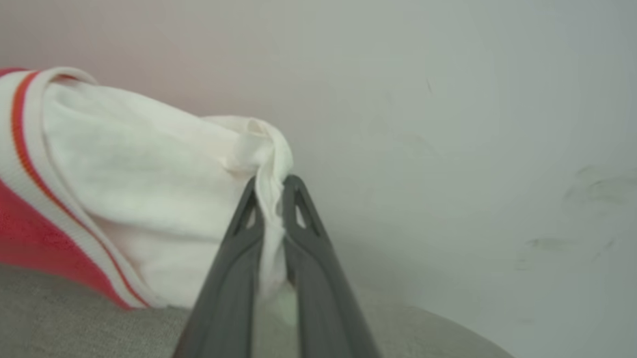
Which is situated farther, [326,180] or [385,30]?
[326,180]

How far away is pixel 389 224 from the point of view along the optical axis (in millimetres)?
432

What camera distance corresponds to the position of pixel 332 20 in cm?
27.4

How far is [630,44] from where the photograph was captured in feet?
0.931

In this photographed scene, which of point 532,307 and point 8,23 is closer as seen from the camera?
point 8,23

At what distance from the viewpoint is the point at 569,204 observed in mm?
402

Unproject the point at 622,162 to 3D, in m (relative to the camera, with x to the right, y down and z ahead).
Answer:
(0.302, -0.016, 0.362)

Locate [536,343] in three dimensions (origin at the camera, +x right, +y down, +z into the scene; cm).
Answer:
(35.8, 27.2, 60.0)

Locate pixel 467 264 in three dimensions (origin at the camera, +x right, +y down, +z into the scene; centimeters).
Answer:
(19.6, 11.3, 47.8)

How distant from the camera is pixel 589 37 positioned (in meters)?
0.282

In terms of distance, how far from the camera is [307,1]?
0.264 m

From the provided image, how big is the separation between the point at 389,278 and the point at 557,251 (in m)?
0.210

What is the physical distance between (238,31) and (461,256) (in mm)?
391

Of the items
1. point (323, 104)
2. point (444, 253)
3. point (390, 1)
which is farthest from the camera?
point (444, 253)

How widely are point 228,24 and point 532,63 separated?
0.259 meters

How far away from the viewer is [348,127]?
0.341 m

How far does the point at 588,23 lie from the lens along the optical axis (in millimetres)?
274

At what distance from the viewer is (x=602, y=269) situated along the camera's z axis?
478 mm

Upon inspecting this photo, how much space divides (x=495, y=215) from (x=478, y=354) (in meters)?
0.166

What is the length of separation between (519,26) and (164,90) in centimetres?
31.8

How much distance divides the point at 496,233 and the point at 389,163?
175 mm

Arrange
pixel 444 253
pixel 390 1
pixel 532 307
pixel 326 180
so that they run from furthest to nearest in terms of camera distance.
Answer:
pixel 532 307 > pixel 444 253 > pixel 326 180 > pixel 390 1
